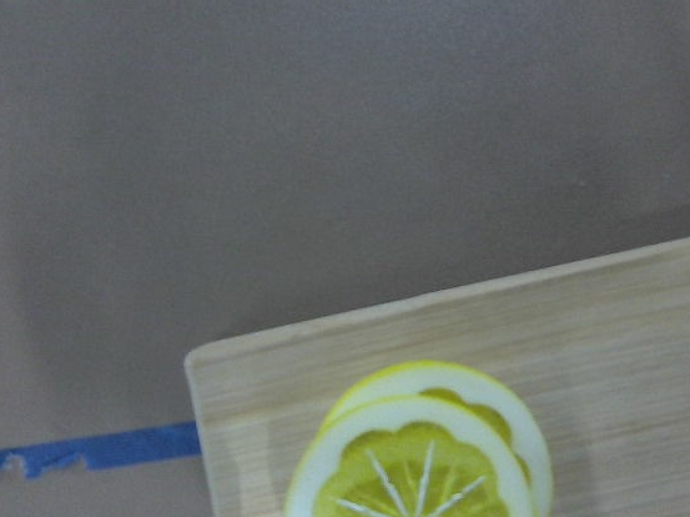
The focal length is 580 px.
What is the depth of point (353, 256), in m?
0.171
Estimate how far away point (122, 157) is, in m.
0.176
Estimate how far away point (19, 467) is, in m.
0.174
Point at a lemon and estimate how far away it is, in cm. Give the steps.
Pixel: (402, 463)
Opposite edges: (300, 463), (517, 463)
Span in pixels = 517 - 300 = 217 px
Real span ≈ 4.9 cm
Distance = focal length × real span / span in pixels = 580 × 4.9 / 217 = 13.1 cm
